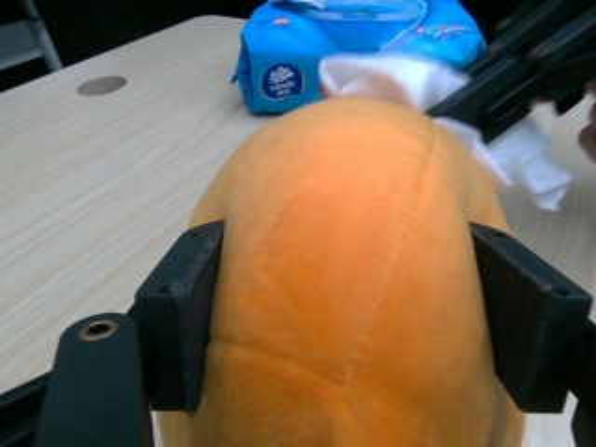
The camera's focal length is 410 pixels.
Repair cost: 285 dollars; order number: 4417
Q1. Report the point-to-point distance between the orange plush near (349, 270) and the spot at pixel (121, 285). Use inches. Leave out the unit.
A1. 7.0

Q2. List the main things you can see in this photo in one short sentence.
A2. There is an orange plush object, a blue tissue packet, a white tissue, black gripper parts and a light wooden table.

Q3. From where the camera sits, does the spot at pixel (583, 330) lie nearer than the spot at pixel (121, 285)? Return a boolean.
A3. true

Q4. Of the two, the spot at pixel (144, 176) and the orange plush near (349, 270), which one is farther back?
A4. spot at pixel (144, 176)

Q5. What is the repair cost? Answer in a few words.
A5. 285 dollars

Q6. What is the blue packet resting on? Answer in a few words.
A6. On the table

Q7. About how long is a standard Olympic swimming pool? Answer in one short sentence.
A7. An Olympic swimming pool is 50 metres long.

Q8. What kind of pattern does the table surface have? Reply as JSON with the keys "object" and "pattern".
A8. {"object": "table", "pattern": "wood grain"}

